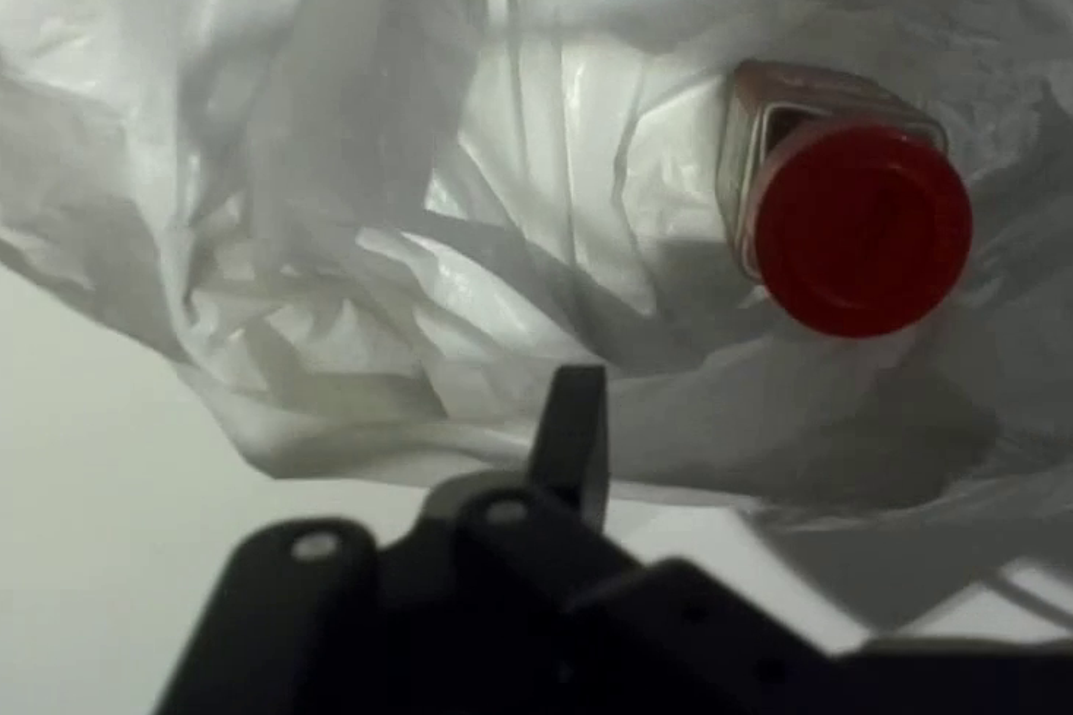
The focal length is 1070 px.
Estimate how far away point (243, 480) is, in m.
0.355
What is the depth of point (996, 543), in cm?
37.9
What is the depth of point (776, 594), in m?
0.381
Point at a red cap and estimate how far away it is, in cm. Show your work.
Location: (863, 203)
Endpoints: (863, 120), (863, 337)
Span in pixels = 337 - 120 = 217 px
Physical span ≈ 4.3 cm
Depth = focal length · physical span / span in pixels = 1070 · 4.3 / 217 = 21.2 cm
